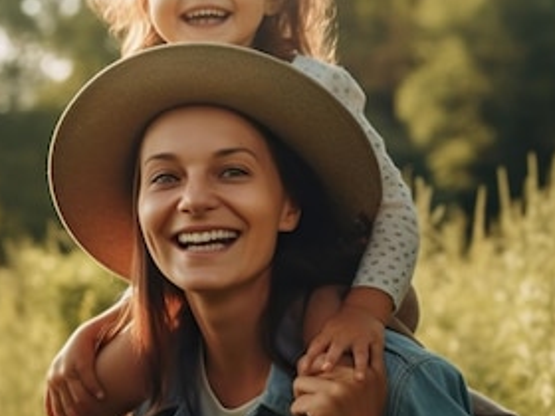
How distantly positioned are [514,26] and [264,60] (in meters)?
40.9

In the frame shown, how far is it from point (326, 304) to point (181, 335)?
347mm

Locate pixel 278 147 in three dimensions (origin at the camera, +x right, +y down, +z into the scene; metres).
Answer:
(0.00, -0.12, 2.51)

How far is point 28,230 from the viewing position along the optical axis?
105 feet

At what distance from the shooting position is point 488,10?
4189cm

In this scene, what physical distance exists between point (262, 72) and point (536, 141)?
4072cm

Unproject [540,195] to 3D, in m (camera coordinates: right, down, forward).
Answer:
(1.01, -0.05, 4.96)

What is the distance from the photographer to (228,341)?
249cm

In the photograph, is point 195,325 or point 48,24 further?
point 48,24

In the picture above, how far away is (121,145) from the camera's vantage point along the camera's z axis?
2.60 metres

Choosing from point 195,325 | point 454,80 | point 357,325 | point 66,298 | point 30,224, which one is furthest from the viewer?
point 454,80

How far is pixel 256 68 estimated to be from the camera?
2.34 meters

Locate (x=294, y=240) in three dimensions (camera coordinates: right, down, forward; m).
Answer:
(0.03, 0.07, 2.66)

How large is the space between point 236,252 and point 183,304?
37 cm

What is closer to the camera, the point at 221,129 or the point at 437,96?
the point at 221,129

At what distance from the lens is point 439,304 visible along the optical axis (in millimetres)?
5266

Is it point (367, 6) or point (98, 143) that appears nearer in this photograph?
point (98, 143)

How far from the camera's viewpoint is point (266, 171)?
8.00 feet

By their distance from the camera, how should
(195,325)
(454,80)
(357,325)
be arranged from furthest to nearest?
(454,80) > (195,325) > (357,325)

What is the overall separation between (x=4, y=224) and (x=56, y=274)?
2720 centimetres

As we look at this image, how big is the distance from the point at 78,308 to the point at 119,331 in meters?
3.64

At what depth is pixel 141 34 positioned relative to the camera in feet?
11.6

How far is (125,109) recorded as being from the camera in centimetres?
250
